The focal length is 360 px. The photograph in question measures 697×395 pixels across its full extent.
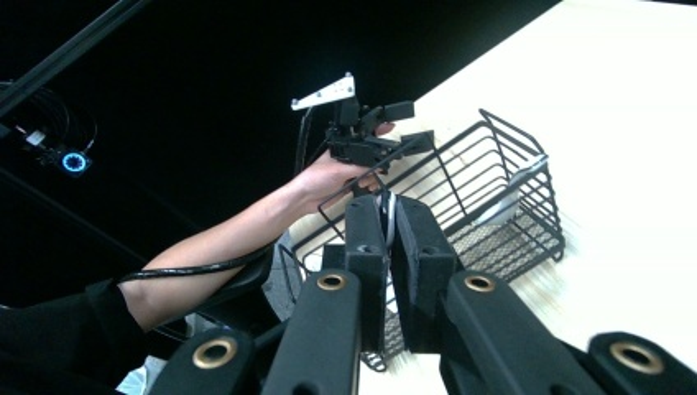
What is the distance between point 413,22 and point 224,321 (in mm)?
986

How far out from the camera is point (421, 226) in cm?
8.7

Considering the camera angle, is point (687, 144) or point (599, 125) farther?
point (599, 125)

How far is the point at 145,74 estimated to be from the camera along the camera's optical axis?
1.019 metres

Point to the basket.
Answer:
(502, 180)

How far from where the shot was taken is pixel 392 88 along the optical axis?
1214 mm

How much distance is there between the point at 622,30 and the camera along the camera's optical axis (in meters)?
0.481

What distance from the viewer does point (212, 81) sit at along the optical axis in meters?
1.071

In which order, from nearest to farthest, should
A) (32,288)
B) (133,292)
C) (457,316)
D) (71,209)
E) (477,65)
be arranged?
(457,316) < (133,292) < (477,65) < (32,288) < (71,209)

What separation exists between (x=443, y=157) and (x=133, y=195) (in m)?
1.159

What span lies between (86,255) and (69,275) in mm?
70

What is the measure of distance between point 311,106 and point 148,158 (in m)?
0.962

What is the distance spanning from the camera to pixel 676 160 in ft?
1.085

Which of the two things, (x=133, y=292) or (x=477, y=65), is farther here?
(x=477, y=65)

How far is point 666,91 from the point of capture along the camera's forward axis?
0.385 metres

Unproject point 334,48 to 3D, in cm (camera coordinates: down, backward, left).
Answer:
(-45.4, -108.9, 4.1)

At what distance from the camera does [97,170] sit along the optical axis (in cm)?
115.0

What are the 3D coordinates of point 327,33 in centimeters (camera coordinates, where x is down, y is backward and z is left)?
(-48.5, -105.7, 6.0)
